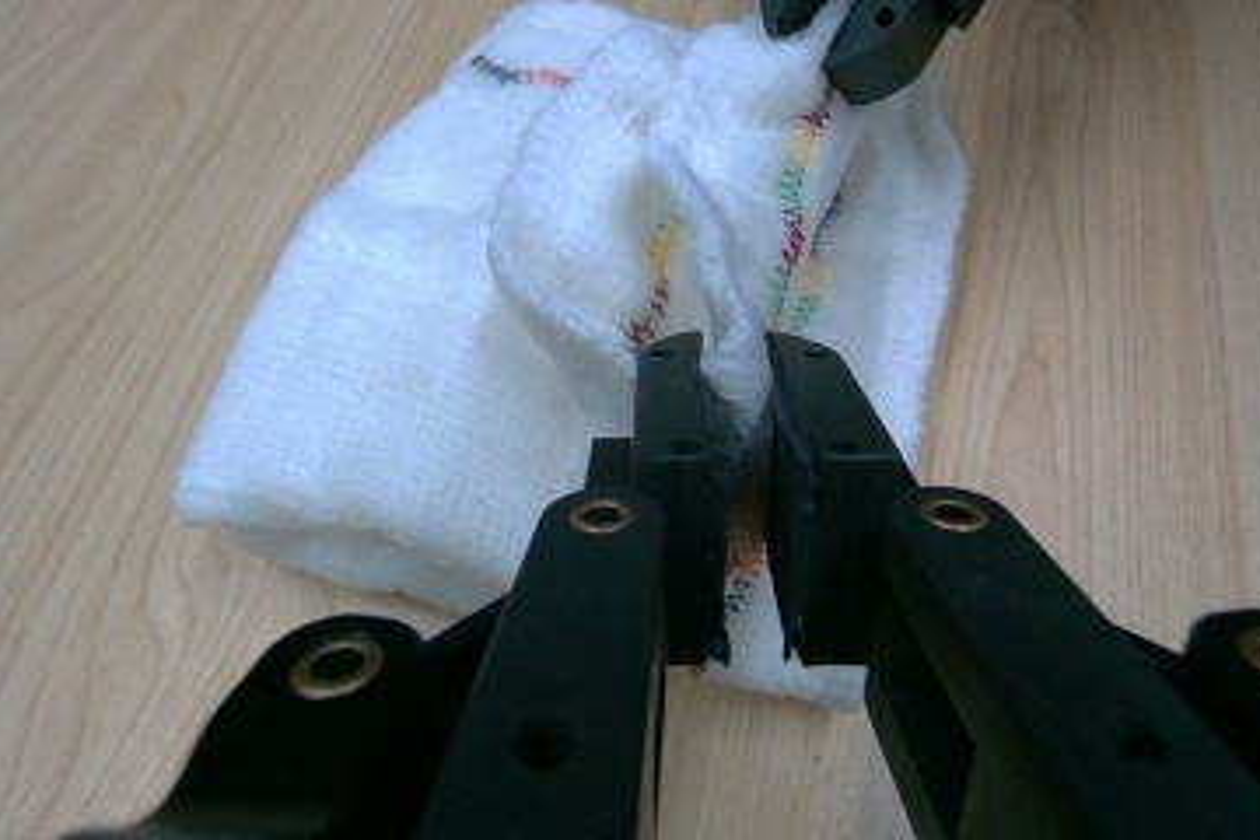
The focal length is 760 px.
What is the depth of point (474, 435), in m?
0.121
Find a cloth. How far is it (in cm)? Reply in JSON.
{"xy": [470, 334], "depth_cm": 12.7}
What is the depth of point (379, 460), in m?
0.119
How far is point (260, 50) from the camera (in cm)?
22.0
